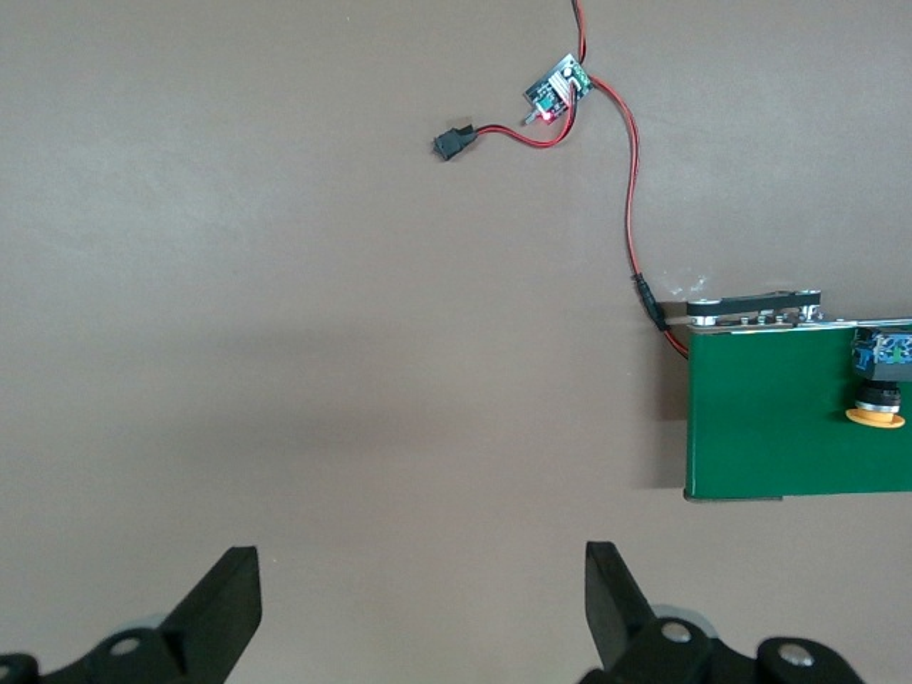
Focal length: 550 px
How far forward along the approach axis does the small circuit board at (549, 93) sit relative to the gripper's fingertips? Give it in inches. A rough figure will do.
around 13 inches

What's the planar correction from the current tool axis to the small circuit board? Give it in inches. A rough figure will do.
right 3 inches, up 10 inches

